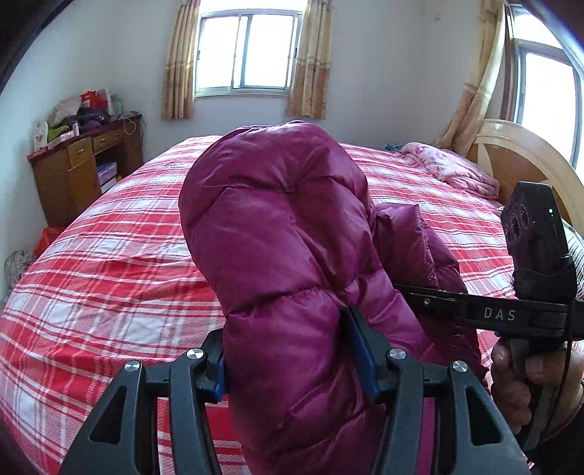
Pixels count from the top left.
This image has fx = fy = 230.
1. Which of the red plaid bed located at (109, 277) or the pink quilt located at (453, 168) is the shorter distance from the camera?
the red plaid bed
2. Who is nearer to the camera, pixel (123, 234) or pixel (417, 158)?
pixel (123, 234)
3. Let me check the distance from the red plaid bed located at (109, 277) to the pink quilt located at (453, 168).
1.350 meters
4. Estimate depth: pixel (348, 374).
0.090 meters
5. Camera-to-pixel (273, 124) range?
1.882 meters
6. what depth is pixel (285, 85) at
1.709 meters
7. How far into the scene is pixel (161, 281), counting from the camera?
0.259 meters
